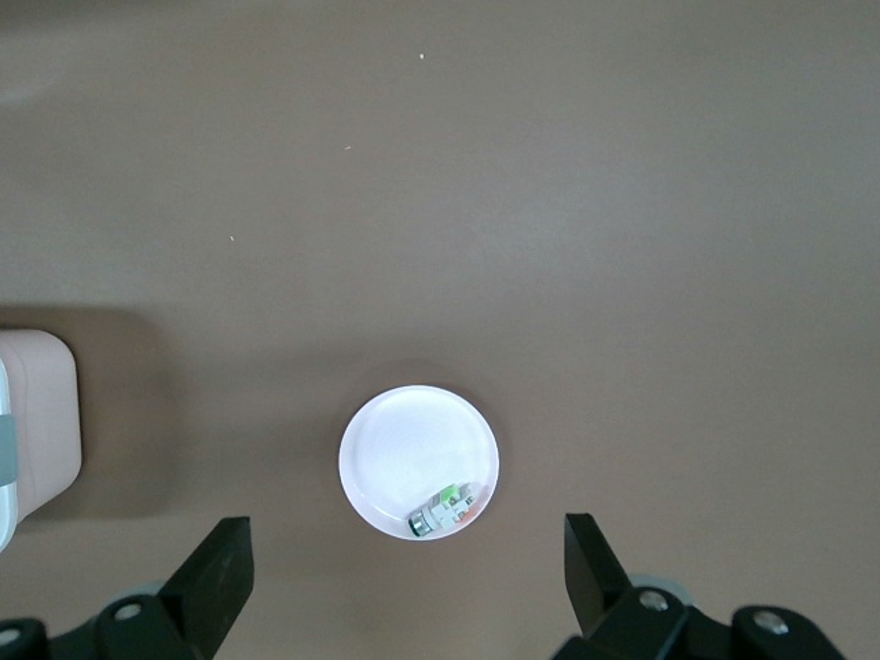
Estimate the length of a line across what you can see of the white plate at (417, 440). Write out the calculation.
Physical span ≈ 18.4 cm
Opposite edges: (340, 462), (498, 462)
Apparent span = 498 − 340 = 158 px
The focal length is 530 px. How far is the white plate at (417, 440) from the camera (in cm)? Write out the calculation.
Distance = focal length × physical span ÷ apparent span = 530 × 18.4 ÷ 158 = 61.7 cm
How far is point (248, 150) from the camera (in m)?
0.598
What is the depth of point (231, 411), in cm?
62.8
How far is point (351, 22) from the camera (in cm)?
58.3
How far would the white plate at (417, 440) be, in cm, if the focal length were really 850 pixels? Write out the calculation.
Distance = focal length × physical span ÷ apparent span = 850 × 18.4 ÷ 158 = 99.0 cm
